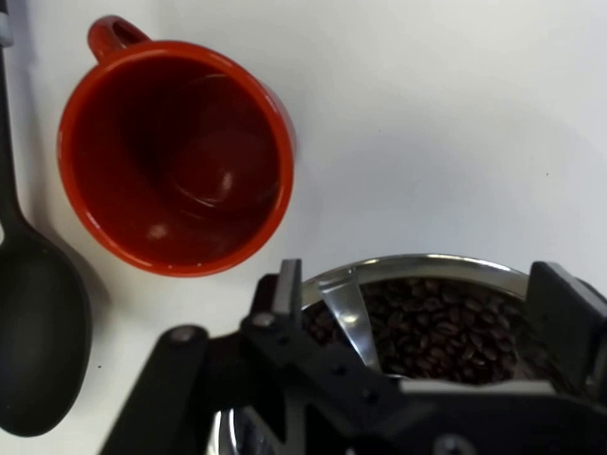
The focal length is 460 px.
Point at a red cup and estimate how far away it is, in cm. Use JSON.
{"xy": [174, 158], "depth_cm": 25.6}
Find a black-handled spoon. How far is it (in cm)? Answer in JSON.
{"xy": [26, 333], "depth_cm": 26.4}
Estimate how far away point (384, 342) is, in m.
0.264
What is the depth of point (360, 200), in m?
0.262
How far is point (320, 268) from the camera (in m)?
0.275
